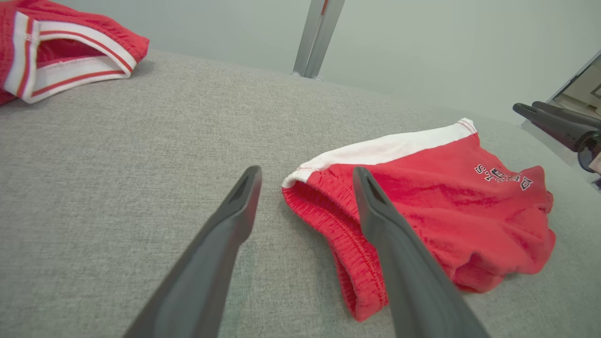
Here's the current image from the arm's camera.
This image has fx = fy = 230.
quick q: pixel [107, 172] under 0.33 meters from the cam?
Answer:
Yes
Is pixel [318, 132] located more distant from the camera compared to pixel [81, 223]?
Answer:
Yes
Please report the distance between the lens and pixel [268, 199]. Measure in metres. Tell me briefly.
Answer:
Looks like 0.168 meters.
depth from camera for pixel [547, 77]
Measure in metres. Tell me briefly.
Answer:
Looks like 0.789 meters.
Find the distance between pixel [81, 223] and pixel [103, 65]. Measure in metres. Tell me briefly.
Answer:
About 0.163 meters.
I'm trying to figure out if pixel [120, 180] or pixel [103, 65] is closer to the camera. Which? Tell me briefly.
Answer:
Pixel [120, 180].
